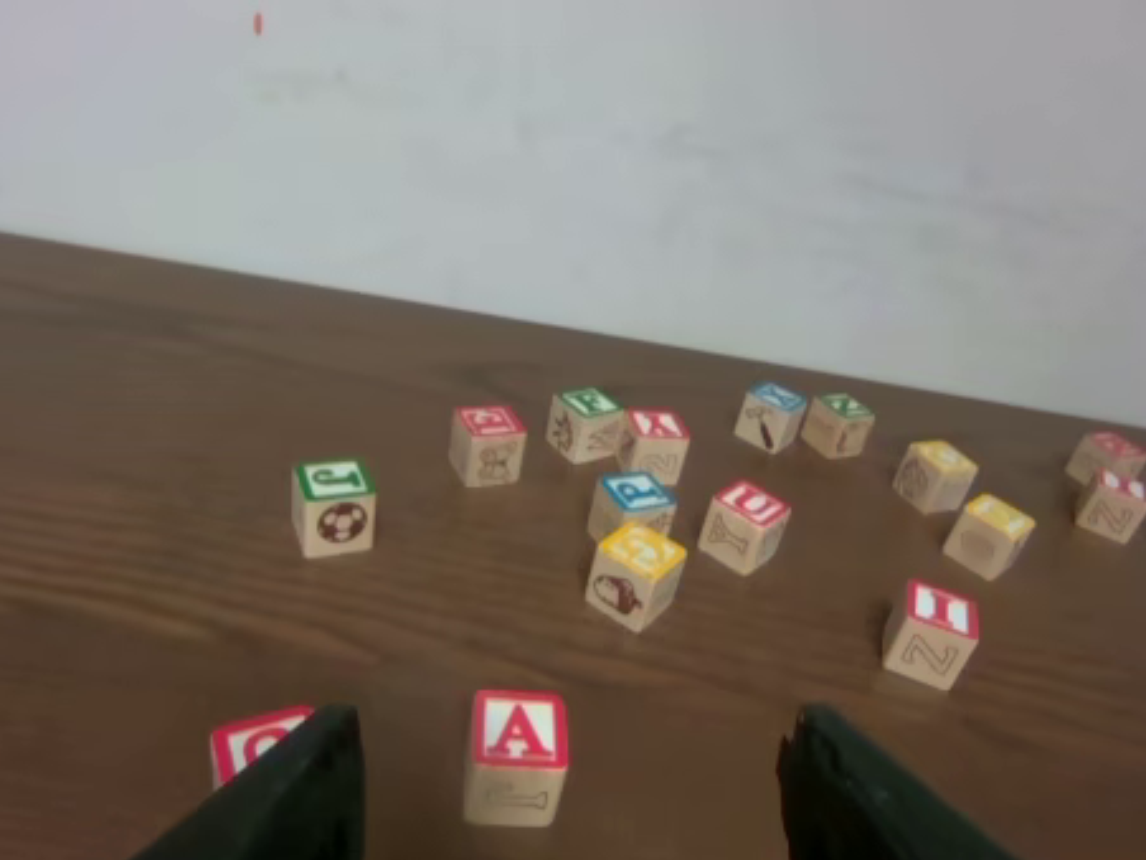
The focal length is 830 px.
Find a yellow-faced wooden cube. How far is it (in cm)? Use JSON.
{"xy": [936, 470], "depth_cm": 47.0}
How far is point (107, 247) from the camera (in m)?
0.60
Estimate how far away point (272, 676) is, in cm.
30.0
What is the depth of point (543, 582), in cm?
37.1
